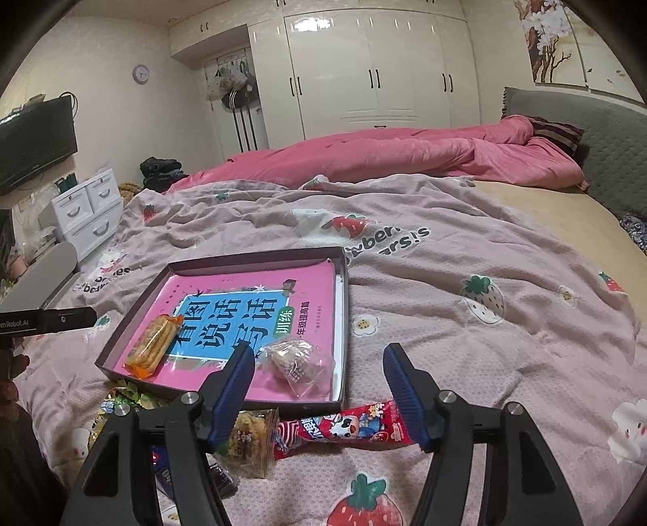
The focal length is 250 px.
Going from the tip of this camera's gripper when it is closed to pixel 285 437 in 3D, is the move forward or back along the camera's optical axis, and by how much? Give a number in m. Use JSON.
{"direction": "forward", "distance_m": 0.030}

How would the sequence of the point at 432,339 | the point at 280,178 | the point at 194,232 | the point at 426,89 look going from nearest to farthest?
1. the point at 432,339
2. the point at 194,232
3. the point at 280,178
4. the point at 426,89

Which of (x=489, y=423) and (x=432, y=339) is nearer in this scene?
(x=489, y=423)

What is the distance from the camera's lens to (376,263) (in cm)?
32.2

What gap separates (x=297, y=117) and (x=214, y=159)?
4.778 feet

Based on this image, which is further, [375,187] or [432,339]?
[375,187]

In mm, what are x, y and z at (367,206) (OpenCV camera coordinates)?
(92, -151, 470)

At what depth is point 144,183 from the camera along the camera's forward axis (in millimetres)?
1653

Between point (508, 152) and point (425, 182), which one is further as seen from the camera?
point (508, 152)

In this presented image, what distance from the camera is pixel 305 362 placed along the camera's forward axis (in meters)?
0.193

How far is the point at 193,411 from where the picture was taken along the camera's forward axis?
0.067m

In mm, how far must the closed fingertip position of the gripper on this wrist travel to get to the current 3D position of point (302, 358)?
70

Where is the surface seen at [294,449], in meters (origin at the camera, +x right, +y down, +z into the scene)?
(-0.021, 0.131, 0.164)

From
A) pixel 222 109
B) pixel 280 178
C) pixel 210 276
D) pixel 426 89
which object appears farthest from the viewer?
pixel 222 109

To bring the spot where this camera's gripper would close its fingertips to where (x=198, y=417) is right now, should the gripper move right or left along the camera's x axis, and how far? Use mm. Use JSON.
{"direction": "left", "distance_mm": 42}

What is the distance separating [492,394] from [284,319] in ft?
0.745

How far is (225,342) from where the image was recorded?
10.14 inches

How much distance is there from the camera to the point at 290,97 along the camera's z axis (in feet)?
6.548

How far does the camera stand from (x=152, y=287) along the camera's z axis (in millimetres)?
332

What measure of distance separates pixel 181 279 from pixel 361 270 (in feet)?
0.956

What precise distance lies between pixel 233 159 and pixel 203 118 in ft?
7.010

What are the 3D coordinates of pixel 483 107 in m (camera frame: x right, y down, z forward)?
(1.762, -1.903, 1.746)

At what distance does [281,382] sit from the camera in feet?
0.694

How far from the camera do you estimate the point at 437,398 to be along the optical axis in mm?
73

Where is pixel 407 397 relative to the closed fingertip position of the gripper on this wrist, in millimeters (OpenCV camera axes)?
(32, 6, -47)

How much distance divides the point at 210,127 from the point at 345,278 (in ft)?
11.574

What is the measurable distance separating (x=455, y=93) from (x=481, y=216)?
8.379 ft
